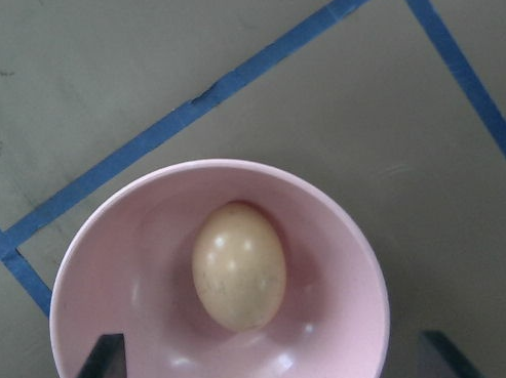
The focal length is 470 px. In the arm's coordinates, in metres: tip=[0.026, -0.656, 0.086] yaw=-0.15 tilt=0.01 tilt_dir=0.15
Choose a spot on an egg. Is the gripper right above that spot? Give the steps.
Egg: pixel (238, 259)
Going straight down, the gripper lands at: (257, 293)
Gap right in the picture ~ -0.007 m
Gap up in the picture ~ 0.015 m
Picture right, in the arm's axes = (cos(yaw), sin(yaw)) = (cos(-0.15), sin(-0.15)) = (0.989, -0.149)
Picture up, in the arm's axes = (-sin(yaw), cos(yaw)) = (0.149, 0.989)
Move = gap right * picture right + gap up * picture up = -0.007 * (0.989, -0.149) + 0.015 * (0.149, 0.989) = (-0.005, 0.016) m
New position = tip + move = (0.026, -0.656) + (-0.005, 0.016) = (0.021, -0.640) m
Length of the move = sqrt((-0.005)**2 + 0.016**2) = 0.017 m
Lined up (within 0.02 m)? 0.017 < 0.02, so yes
